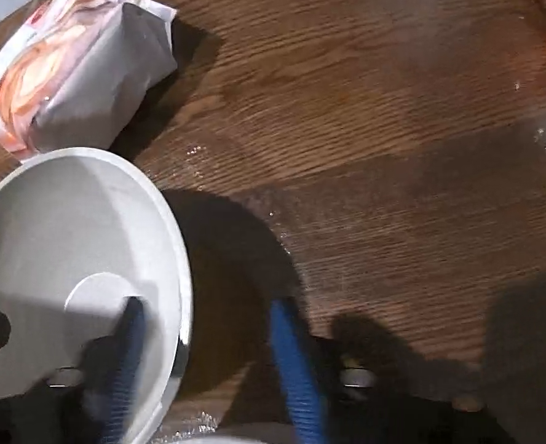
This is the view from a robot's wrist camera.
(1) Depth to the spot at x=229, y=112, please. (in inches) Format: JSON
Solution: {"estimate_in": 7.8}
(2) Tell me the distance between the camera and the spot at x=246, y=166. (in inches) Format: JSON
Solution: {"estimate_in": 7.3}
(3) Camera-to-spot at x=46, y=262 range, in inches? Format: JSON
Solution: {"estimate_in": 6.5}
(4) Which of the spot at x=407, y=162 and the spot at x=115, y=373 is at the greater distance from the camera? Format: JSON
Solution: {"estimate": "spot at x=407, y=162"}
